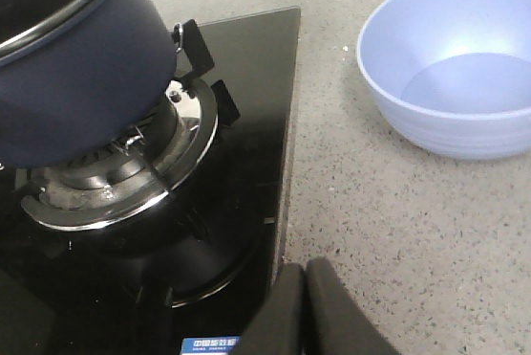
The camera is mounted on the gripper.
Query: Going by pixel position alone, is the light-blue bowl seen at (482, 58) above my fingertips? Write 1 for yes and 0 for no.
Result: 1
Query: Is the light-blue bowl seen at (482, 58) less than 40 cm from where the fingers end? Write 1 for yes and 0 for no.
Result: 1
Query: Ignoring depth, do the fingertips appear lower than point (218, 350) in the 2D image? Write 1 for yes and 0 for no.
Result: 0
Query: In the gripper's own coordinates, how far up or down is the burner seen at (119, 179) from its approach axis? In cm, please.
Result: Down 6.4 cm
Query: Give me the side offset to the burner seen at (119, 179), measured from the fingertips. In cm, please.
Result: Left 14.2 cm
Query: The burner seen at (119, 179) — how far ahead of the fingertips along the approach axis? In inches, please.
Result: About 9.4 in
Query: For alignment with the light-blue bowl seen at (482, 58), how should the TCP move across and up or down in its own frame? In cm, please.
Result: Right 13.6 cm, up 2.4 cm
